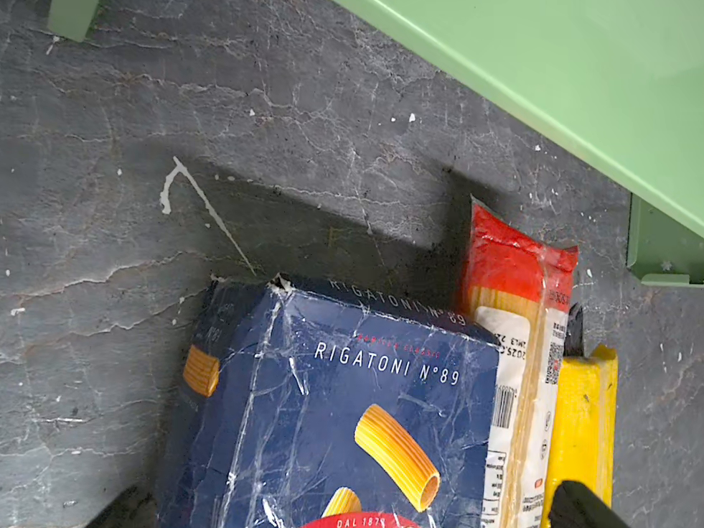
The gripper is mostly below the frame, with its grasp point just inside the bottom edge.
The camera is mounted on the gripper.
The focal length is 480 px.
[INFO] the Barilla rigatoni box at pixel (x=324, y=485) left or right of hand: left
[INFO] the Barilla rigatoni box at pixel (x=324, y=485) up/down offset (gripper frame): 8.4 centimetres down
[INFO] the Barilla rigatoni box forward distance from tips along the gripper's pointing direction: 7.3 centimetres
